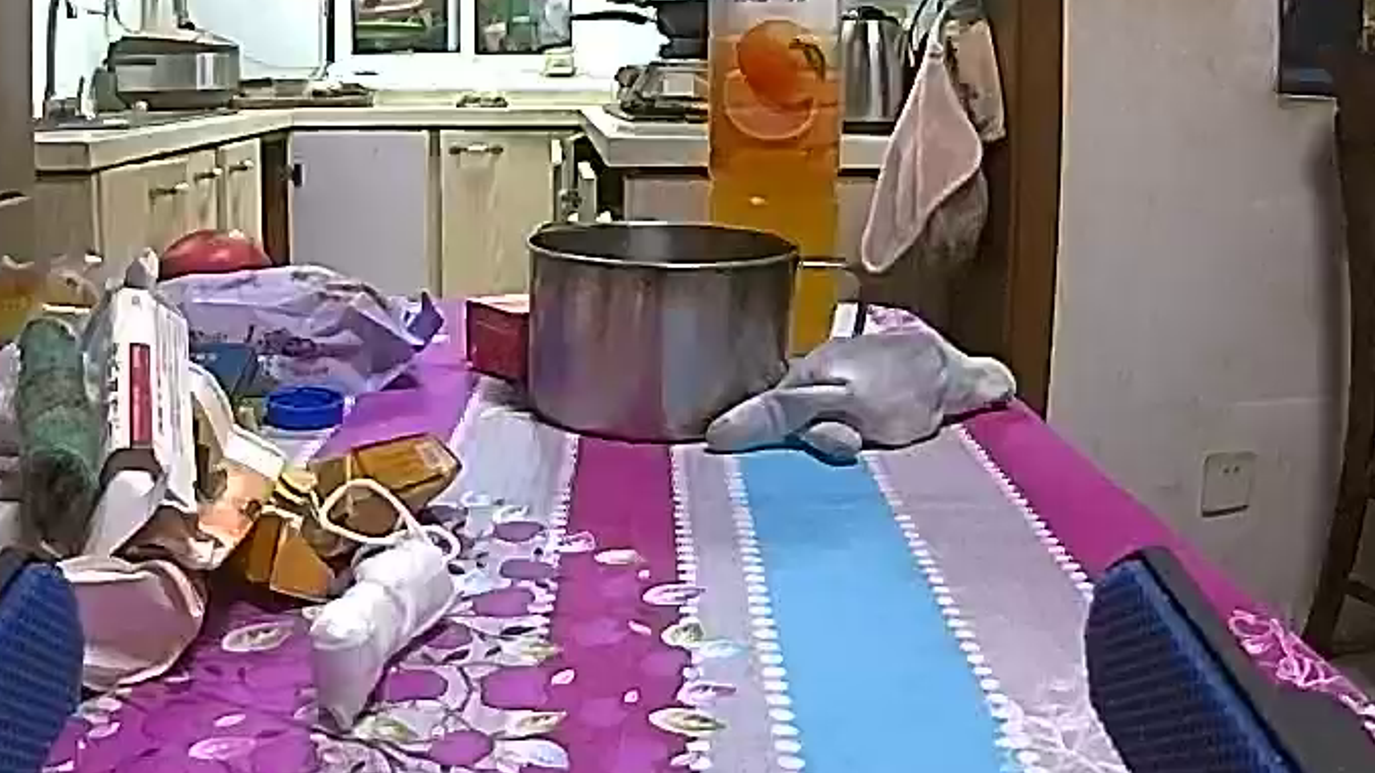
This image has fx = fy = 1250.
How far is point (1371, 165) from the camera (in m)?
1.532
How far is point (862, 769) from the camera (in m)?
0.305
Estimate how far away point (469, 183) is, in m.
3.306
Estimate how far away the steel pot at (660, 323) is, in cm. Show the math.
Physical size ≈ 12.9 cm
Opposite edges: (530, 329), (787, 334)
Size in the image = √((787 − 530)² + (334 − 329)²) = 257 px
Depth = focal length × physical size ÷ size in the image = 1250 × 12.9 ÷ 257 = 62.7 cm
